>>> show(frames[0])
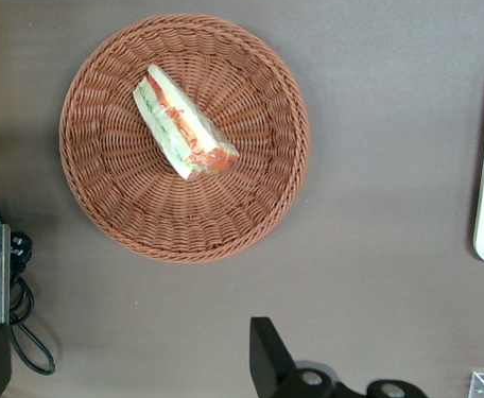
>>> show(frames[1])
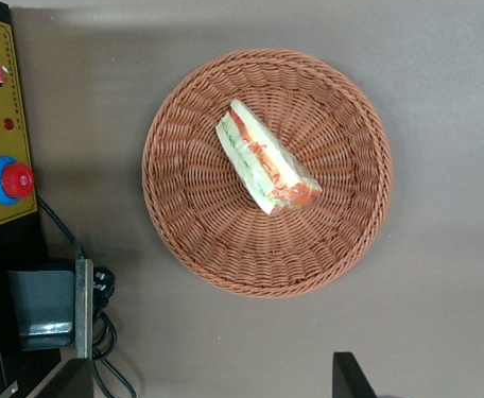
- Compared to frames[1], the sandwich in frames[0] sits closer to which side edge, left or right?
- left
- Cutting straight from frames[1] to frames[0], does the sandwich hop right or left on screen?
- left
